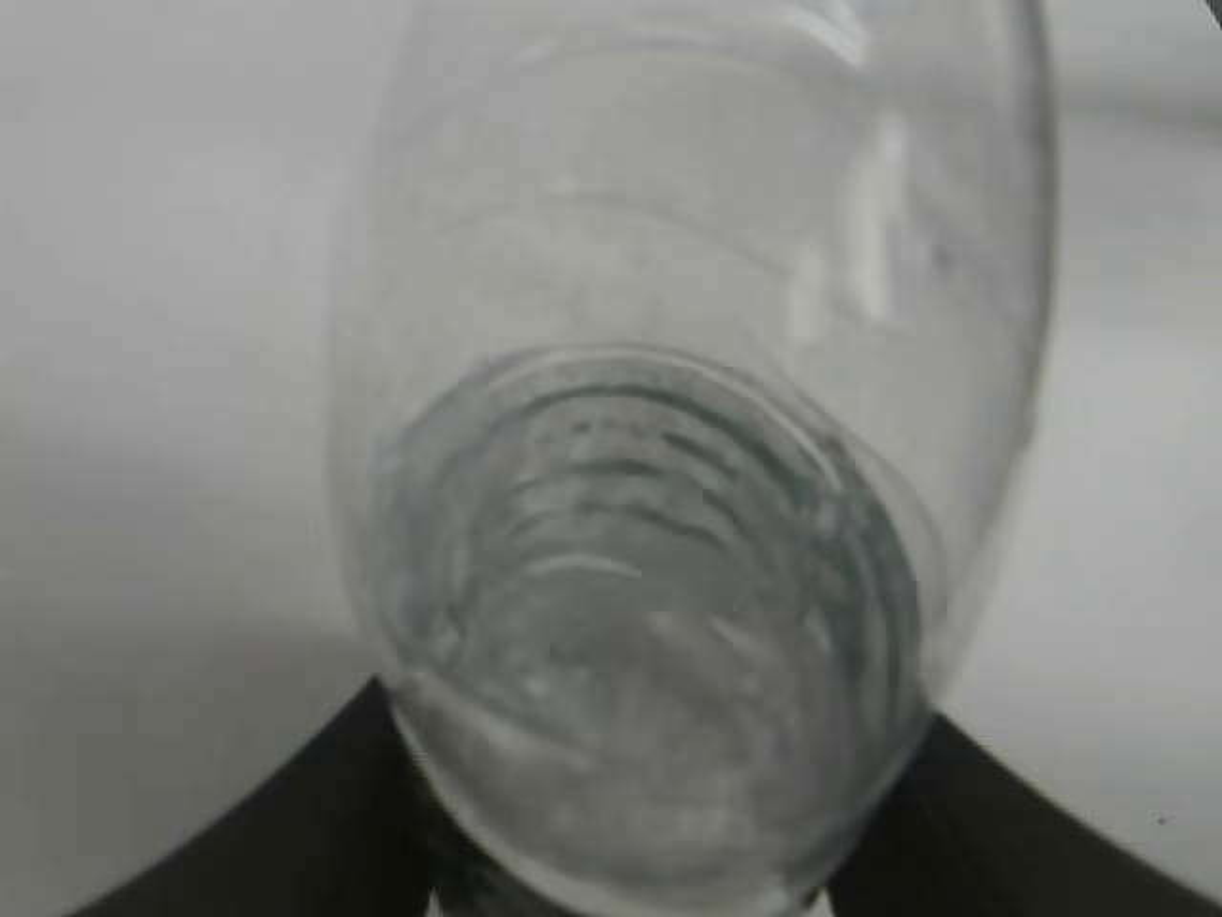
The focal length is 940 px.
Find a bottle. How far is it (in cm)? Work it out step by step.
Location: (667, 476)
Endpoints: (333, 458), (1016, 458)
Apparent size = 1016 - 333 = 683 px
Physical size: about 16.0 cm
Distance = focal length * physical size / apparent size = 940 * 16.0 / 683 = 22.0 cm
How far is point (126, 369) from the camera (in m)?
0.216
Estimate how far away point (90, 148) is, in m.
0.277
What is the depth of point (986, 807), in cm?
7.9
